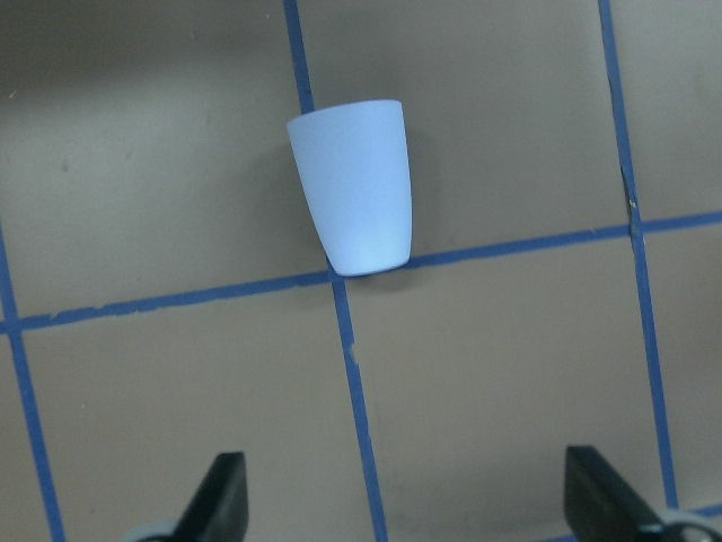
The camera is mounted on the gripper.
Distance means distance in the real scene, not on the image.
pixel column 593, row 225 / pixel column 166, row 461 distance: 37.3cm
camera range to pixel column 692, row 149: 41.3cm
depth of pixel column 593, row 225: 40.9cm
